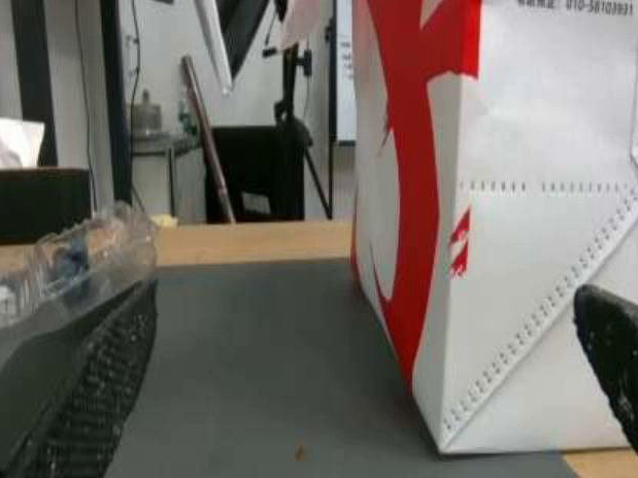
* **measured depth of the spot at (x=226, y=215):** 2659 millimetres.
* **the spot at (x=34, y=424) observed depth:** 75 millimetres.
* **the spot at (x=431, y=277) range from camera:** 241 millimetres.
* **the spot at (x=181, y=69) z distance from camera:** 2698 millimetres.
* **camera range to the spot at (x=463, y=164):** 213 millimetres.
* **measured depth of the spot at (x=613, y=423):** 235 millimetres.
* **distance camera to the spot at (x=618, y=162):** 221 millimetres.
